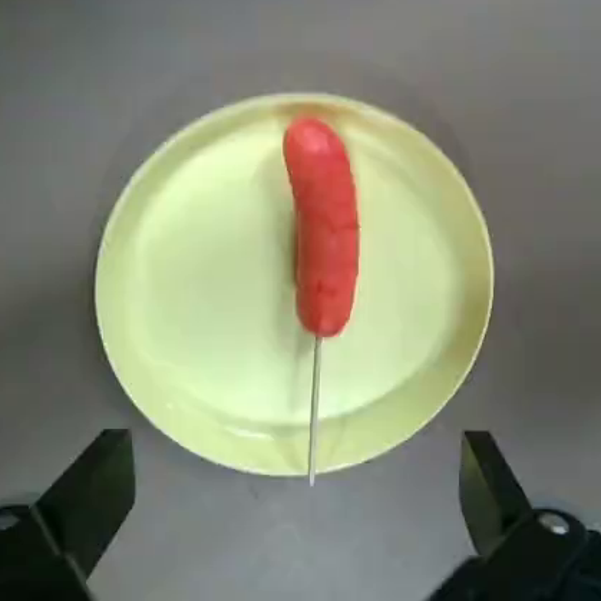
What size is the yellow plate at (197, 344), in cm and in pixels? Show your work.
Actual size ≈ 18.4 cm
Edges: (154, 425), (434, 145)
Size in pixels = √((434 - 154)² + (425 - 145)²) = 396 px
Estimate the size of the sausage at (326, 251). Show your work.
Actual size ≈ 9.7 cm
Edges: (314, 119), (334, 335)
Size in pixels = √((334 - 314)² + (335 - 119)²) = 217 px
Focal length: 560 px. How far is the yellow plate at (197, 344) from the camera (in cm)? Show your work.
Depth = focal length × actual size / size in pixels = 560 × 18.4 / 396 = 26.0 cm
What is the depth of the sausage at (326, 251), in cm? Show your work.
Depth = focal length × actual size / size in pixels = 560 × 9.7 / 217 = 25.0 cm
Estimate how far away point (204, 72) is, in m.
0.24
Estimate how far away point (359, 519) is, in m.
0.32
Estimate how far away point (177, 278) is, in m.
0.26
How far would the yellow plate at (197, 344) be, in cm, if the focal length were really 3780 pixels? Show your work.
Depth = focal length × actual size / size in pixels = 3780 × 18.4 / 396 = 175.6 cm
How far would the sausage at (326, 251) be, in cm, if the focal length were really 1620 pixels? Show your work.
Depth = focal length × actual size / size in pixels = 1620 × 9.7 / 217 = 72.4 cm
